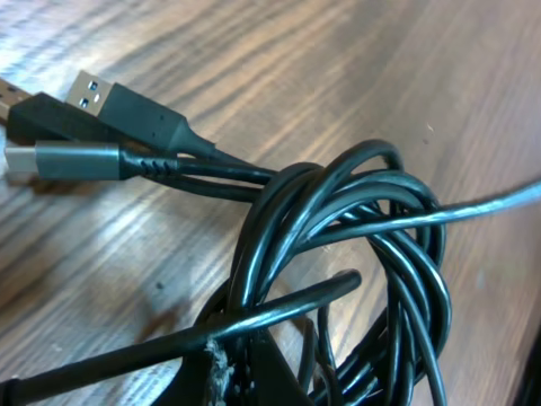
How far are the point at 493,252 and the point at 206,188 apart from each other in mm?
263

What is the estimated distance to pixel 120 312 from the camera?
124 mm

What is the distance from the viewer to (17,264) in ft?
0.346

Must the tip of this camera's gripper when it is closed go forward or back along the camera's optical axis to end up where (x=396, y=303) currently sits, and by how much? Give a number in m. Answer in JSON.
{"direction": "forward", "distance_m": 0.022}

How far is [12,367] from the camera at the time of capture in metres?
0.104

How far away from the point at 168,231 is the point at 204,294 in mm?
30

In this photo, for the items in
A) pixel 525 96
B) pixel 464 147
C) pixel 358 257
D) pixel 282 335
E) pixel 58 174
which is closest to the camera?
pixel 58 174

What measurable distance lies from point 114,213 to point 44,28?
63mm

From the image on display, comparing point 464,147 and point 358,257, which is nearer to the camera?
point 358,257

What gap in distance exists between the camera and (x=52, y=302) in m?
0.111

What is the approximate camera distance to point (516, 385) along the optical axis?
0.307 metres

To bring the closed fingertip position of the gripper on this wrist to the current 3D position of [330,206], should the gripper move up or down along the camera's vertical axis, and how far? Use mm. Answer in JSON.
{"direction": "up", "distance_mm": 33}

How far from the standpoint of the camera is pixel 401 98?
0.221 m

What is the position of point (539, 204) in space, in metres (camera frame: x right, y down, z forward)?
(0.236, 0.002, 0.339)

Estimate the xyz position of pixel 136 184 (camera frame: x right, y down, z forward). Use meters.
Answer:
(-0.048, -0.007, 0.128)

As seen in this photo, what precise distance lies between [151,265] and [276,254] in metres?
0.066

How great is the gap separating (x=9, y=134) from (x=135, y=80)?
0.046 meters

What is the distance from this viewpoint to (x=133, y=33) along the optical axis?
128mm

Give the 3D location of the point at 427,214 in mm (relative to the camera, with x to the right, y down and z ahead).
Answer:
(44, 3, 105)

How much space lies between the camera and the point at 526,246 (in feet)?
1.059

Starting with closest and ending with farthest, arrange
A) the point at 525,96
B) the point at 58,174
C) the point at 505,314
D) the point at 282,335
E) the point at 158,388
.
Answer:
the point at 58,174 < the point at 158,388 < the point at 282,335 < the point at 505,314 < the point at 525,96

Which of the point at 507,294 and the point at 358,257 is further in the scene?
the point at 507,294

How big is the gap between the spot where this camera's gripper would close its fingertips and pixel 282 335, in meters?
0.076

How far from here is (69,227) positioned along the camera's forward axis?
0.376ft

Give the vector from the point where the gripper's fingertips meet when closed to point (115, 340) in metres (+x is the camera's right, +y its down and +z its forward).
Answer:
(-0.046, 0.014, 0.028)

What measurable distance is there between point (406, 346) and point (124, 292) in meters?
0.095
